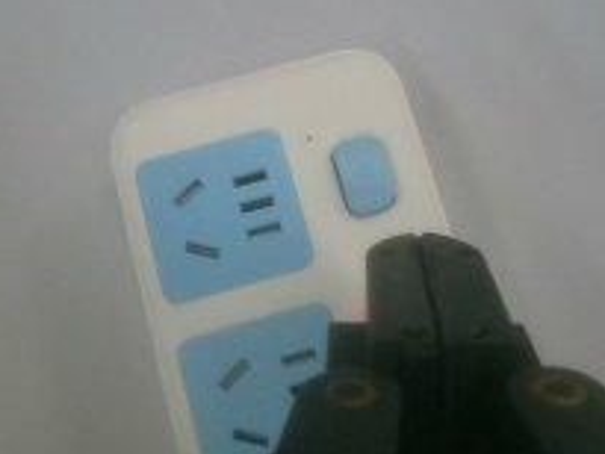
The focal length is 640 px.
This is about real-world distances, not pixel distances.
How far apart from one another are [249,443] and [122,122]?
80 millimetres

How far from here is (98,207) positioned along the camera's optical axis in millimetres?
182

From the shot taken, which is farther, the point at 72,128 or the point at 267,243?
the point at 72,128

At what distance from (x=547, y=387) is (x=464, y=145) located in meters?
0.12

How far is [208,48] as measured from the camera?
190 mm

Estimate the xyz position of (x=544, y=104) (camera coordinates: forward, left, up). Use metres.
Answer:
(0.181, -0.070, 0.036)

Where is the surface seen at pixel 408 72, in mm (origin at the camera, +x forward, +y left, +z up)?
(185, -31, 45)

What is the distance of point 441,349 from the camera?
0.08m

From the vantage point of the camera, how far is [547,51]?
0.604 ft

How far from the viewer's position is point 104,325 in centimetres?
17.5

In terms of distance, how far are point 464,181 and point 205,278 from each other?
7.8cm

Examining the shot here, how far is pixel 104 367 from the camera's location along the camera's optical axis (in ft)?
0.56

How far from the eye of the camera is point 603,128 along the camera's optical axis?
178mm

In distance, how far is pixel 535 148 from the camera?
0.18 m

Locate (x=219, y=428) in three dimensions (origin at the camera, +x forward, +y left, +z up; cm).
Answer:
(13.9, 1.7, -4.3)

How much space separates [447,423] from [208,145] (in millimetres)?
95

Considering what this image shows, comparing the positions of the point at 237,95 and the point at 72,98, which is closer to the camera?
the point at 237,95

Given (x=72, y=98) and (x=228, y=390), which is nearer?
(x=228, y=390)

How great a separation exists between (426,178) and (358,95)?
0.03 metres

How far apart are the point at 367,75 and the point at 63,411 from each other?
11.6cm

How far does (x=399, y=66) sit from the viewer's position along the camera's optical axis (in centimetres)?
18.6
